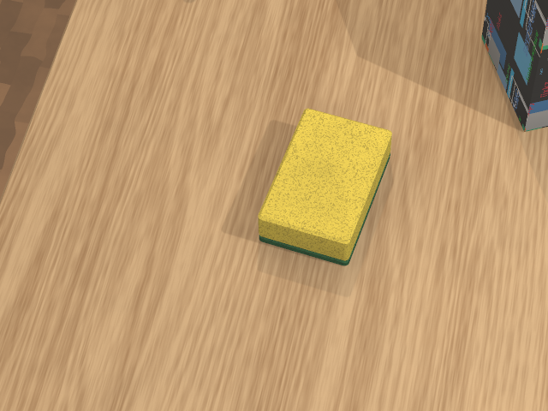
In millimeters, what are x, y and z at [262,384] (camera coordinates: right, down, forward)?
(-8, 119, 963)

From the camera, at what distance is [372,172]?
102.0cm

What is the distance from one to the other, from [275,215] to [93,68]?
0.706ft

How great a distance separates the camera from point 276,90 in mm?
1104

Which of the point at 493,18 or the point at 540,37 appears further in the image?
the point at 493,18

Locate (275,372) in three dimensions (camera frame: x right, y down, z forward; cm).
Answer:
(0.1, 11.2, 96.8)

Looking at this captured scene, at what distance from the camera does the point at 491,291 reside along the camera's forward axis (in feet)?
3.282

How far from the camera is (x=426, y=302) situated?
99.6cm

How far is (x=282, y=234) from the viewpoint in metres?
1.008

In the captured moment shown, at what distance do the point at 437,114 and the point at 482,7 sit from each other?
0.115 m

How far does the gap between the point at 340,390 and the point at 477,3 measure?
0.360m

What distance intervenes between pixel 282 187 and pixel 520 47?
0.201 meters

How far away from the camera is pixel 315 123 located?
1.046 metres

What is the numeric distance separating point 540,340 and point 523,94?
0.190 m

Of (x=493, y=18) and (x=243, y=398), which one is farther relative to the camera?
(x=493, y=18)

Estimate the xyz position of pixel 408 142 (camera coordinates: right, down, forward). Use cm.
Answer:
(10.0, -4.7, 107.4)

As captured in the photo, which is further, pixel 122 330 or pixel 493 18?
pixel 493 18

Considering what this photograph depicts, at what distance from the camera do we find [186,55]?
112.5 centimetres

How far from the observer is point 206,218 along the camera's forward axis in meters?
1.039

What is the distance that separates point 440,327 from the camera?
0.985m

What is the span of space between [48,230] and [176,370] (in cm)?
14.9
